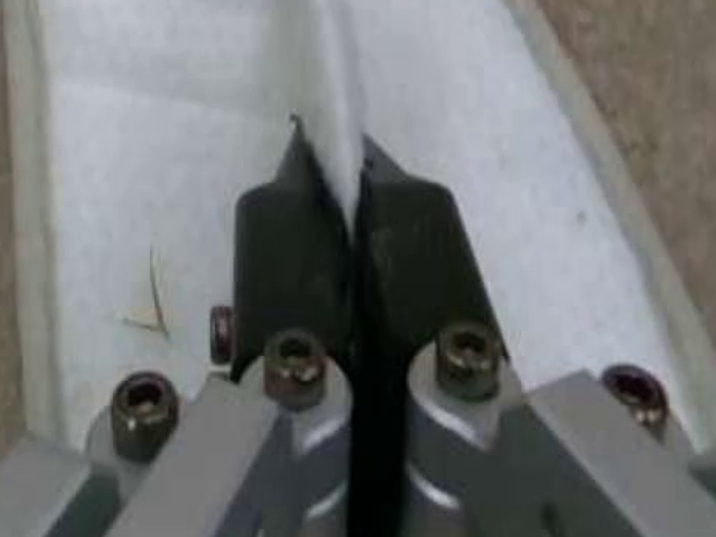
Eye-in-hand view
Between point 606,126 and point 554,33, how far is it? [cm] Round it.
That's roughly 2 cm.
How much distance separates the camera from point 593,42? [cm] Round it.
The camera is 16 cm from point 593,42.
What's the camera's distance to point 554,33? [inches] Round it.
Somewhere near 6 in.
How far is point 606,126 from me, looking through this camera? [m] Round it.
Around 0.16 m.
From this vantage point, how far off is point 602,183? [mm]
Its depth is about 154 mm.
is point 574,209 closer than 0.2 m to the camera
Yes.
